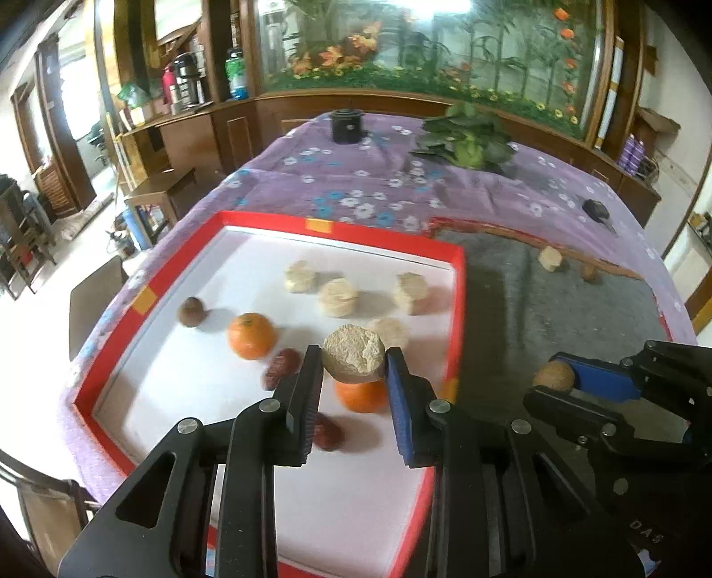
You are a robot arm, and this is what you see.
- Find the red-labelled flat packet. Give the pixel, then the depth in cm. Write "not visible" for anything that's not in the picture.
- not visible
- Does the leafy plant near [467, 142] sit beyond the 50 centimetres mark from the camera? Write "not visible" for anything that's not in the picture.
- no
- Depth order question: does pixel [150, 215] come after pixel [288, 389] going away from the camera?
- yes
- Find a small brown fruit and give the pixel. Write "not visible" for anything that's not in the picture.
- [192, 311]
